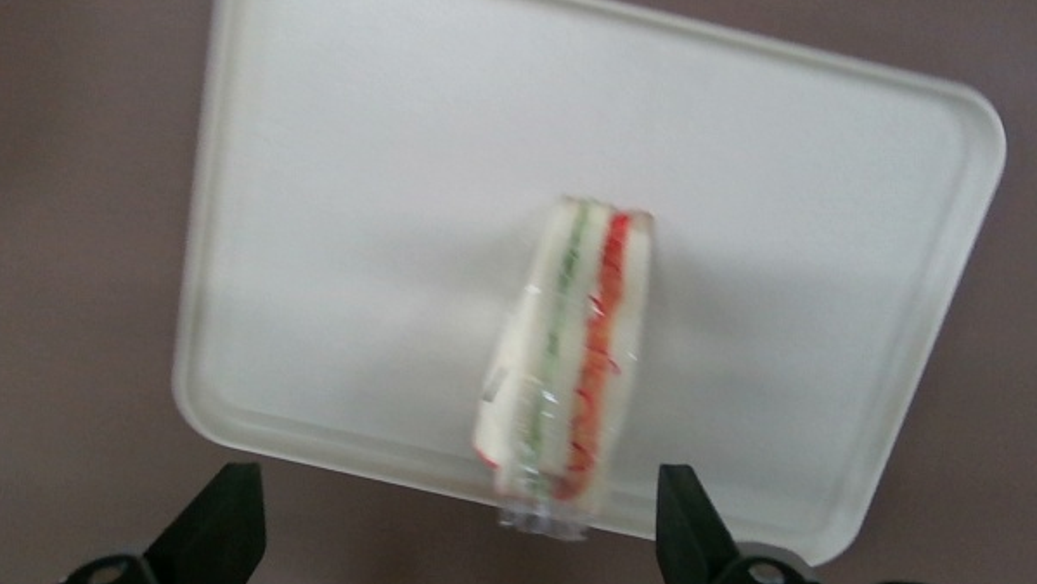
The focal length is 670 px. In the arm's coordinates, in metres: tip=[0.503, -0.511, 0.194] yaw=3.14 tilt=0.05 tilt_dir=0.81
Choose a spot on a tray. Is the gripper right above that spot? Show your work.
Tray: at (404, 110)
Going straight down, the gripper lands at: (502, 286)
Offset right in the image: about -0.046 m
Offset up in the image: about 0.089 m
Image right, in the arm's axes = (cos(yaw), sin(yaw)) = (cos(3.14), sin(3.14)) = (-1.000, 0.002)
Image up, in the arm's axes = (-sin(yaw), cos(yaw)) = (-0.002, -1.000)
Move = offset right * image right + offset up * image up = -0.046 * (-1.000, 0.002) + 0.089 * (-0.002, -1.000) = (0.046, -0.089) m
Goal = tip + move = (0.503, -0.511) + (0.046, -0.089) = (0.549, -0.600) m
Distance to move = sqrt(0.046^2 + (-0.089)^2) = 0.100 m
Lined up (within 0.02 m)? 0.100 >= 0.02, so no
